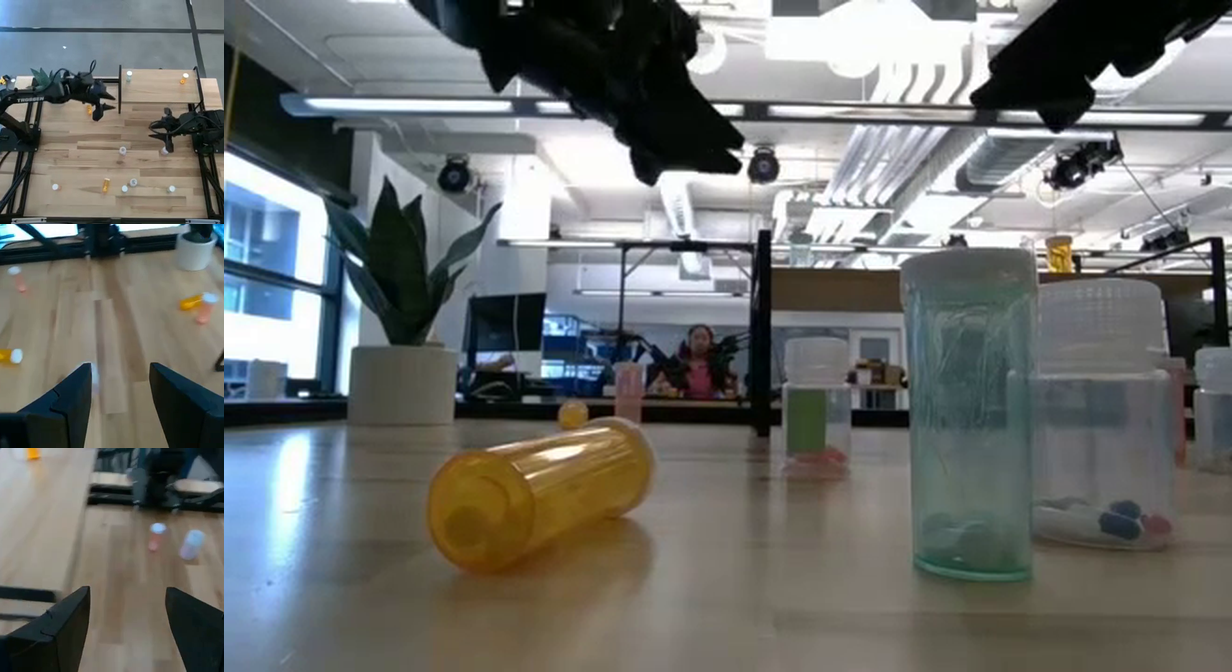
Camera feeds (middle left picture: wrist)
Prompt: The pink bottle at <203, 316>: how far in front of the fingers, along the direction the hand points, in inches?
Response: 12.1 in

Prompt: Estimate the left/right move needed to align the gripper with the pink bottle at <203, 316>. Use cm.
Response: right: 19.2 cm

